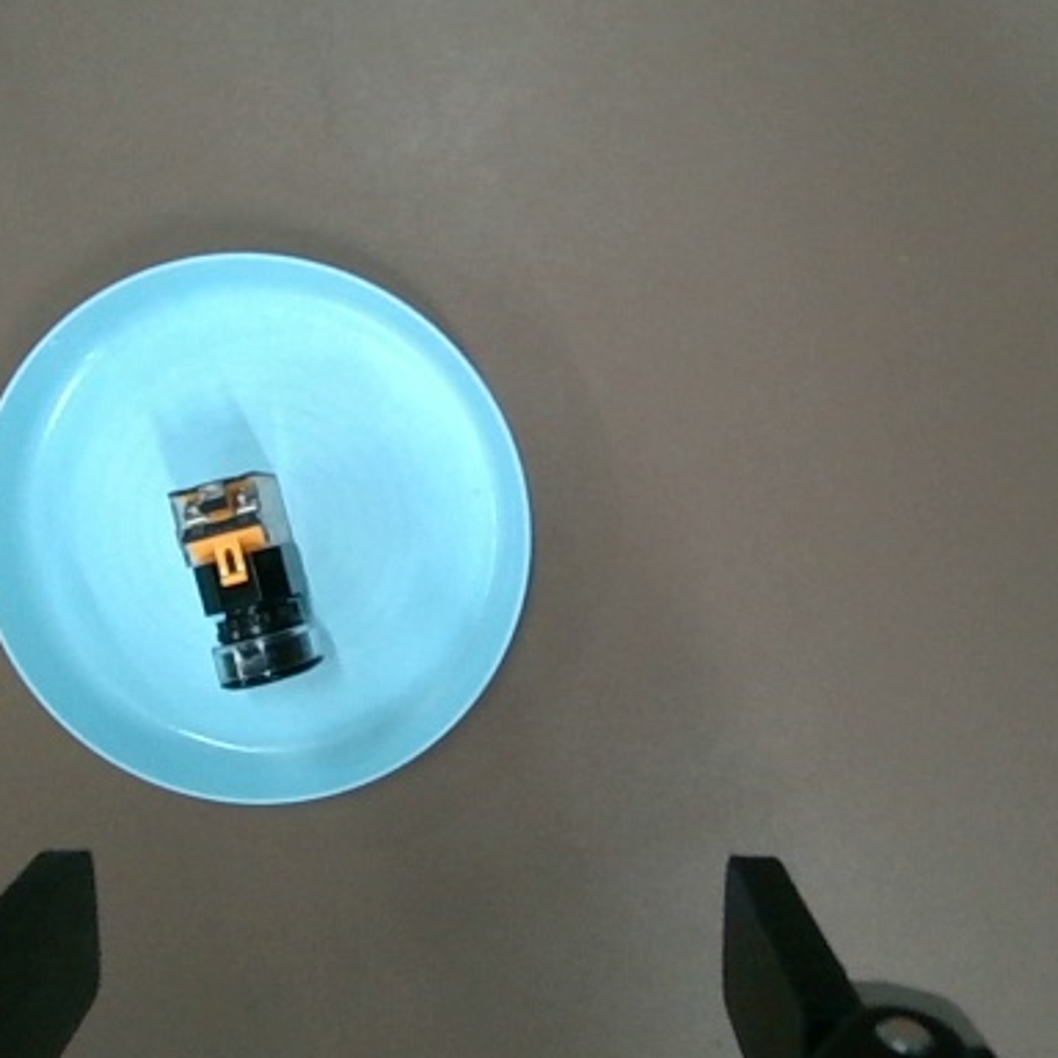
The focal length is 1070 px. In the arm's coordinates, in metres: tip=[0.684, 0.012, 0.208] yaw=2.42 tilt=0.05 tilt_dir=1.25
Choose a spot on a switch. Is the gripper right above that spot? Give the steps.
Switch: pixel (246, 585)
Spot straight below the gripper: (436, 610)
Offset right in the picture: about -0.059 m
Offset up in the picture: about 0.016 m
Picture right, in the arm's axes = (cos(yaw), sin(yaw)) = (cos(2.42), sin(2.42)) = (-0.751, 0.661)
Picture up, in the arm's axes = (-sin(yaw), cos(yaw)) = (-0.661, -0.751)
Move = offset right * picture right + offset up * picture up = -0.059 * (-0.751, 0.661) + 0.016 * (-0.661, -0.751) = (0.034, -0.051) m
Goal = tip + move = (0.684, 0.012) + (0.034, -0.051) = (0.718, -0.039) m
Length of the move = sqrt(0.034^2 + (-0.051)^2) = 0.061 m
Lined up (within 0.02 m)? 0.061 >= 0.02, so no
